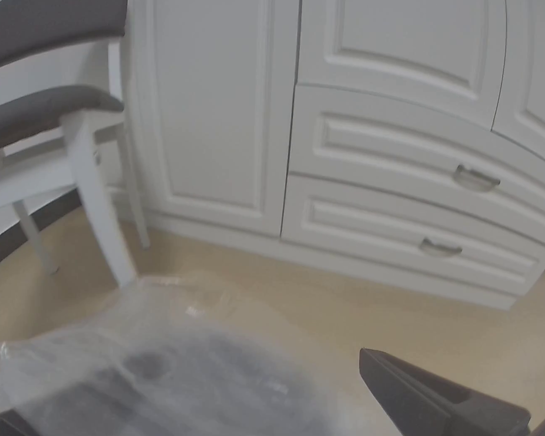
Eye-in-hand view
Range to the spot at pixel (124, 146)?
around 45.4 centimeters

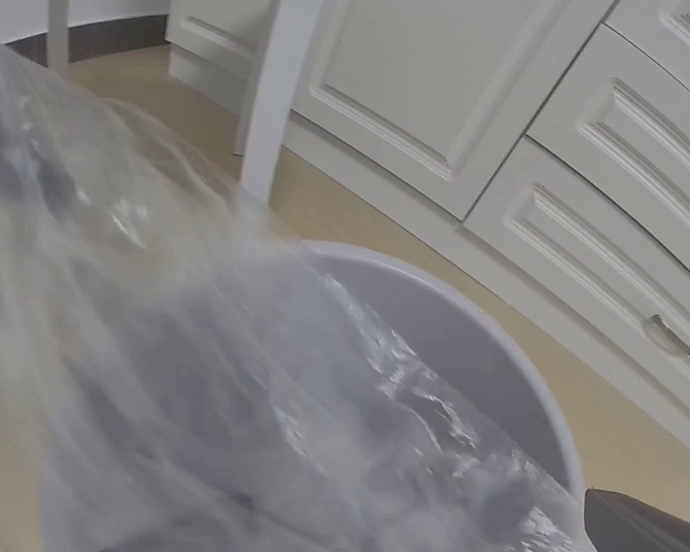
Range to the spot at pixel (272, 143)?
around 27.0 centimeters

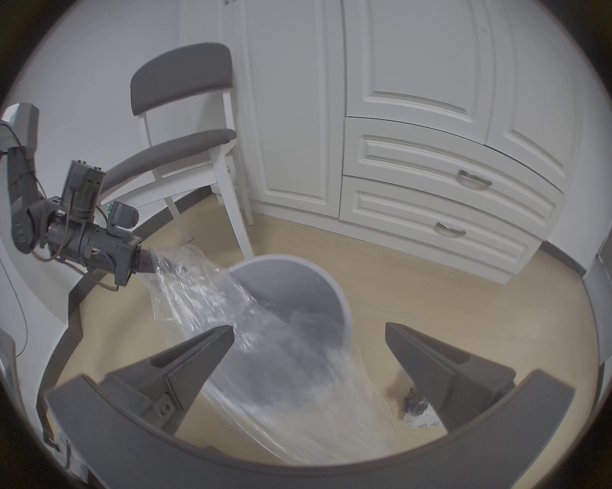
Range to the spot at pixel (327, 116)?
around 41.7 centimeters

